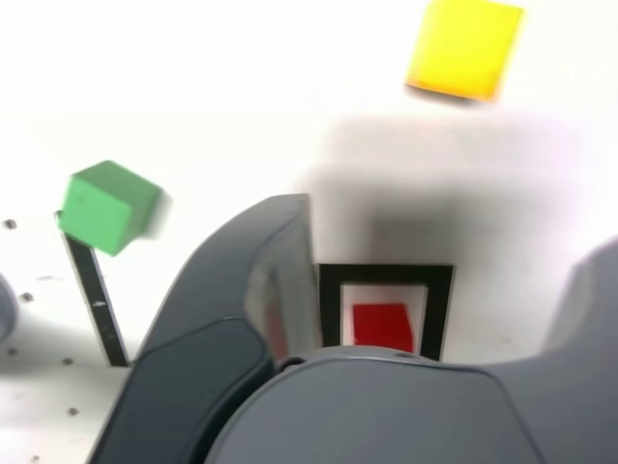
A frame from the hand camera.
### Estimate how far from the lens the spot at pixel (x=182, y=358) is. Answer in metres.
around 0.068 metres

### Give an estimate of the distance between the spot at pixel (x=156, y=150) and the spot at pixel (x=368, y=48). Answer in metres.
around 0.147 metres

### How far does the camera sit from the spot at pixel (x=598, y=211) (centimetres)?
around 24.1 centimetres

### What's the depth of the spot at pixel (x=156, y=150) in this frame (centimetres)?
around 24.8 centimetres

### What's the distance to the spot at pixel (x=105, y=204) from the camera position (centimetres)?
around 22.2 centimetres

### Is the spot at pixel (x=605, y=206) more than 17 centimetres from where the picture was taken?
yes

